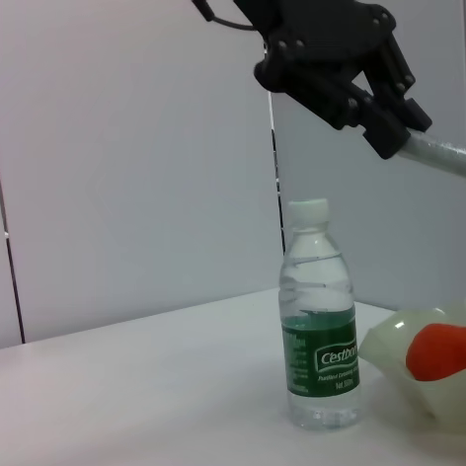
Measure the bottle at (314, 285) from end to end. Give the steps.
Physical span ≈ 17.5 cm
Endpoints: (307, 201), (328, 428)
Span in the image = √((328 - 307)² + (428 - 201)²) = 228 px
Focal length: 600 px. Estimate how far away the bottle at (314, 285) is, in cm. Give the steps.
Depth = focal length · physical span / span in the image = 600 · 17.5 / 228 = 46.1 cm
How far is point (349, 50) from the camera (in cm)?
36.5
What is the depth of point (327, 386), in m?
0.453
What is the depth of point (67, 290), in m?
0.845
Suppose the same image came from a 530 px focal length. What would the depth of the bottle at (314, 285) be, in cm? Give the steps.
Depth = focal length · physical span / span in the image = 530 · 17.5 / 228 = 40.7 cm
